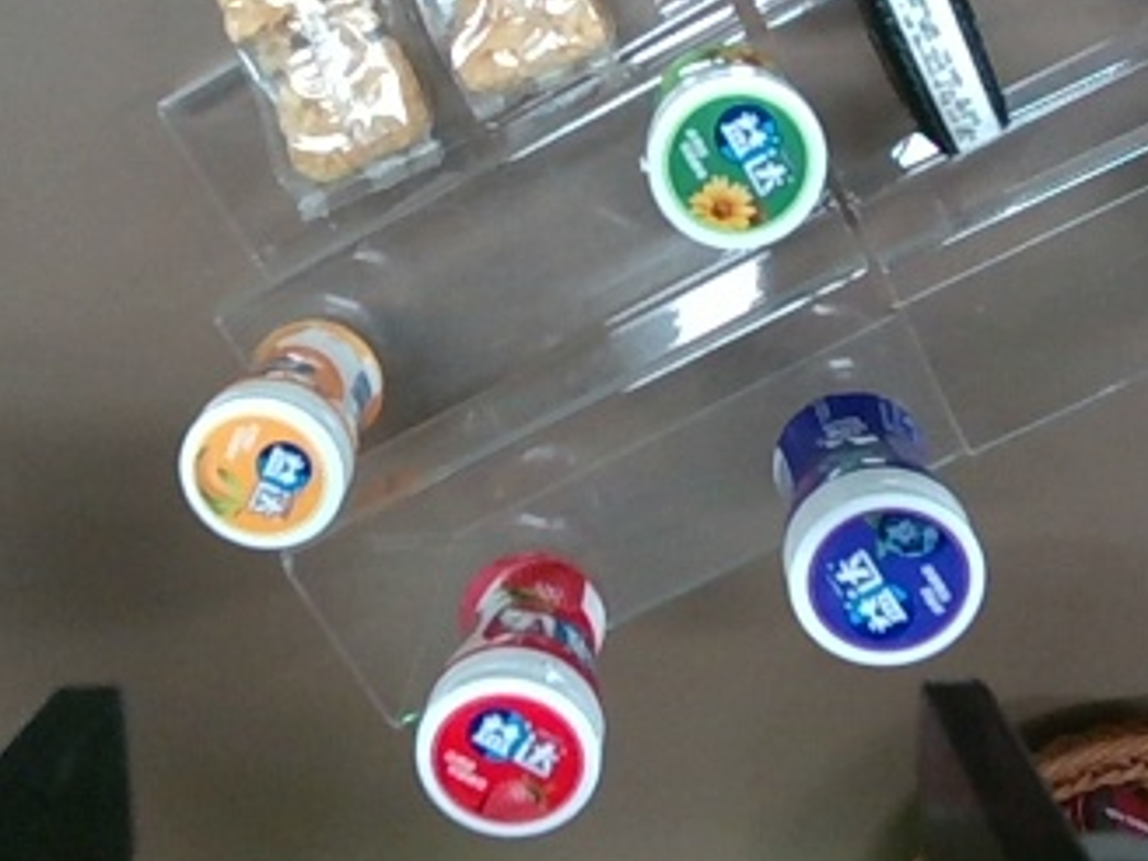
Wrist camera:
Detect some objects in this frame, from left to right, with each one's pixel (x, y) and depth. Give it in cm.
small white plastic jar: [271, 460]; 44.2 cm
white round object: [274, 411]; 43.9 cm
small white plastic jar: [509, 740]; 39.6 cm
white round object: [509, 740]; 39.6 cm
white round object: [698, 85]; 40.8 cm
small white plastic jar: [733, 159]; 41.2 cm
small white plastic jar: [883, 565]; 37.6 cm
white round object: [911, 610]; 37.8 cm

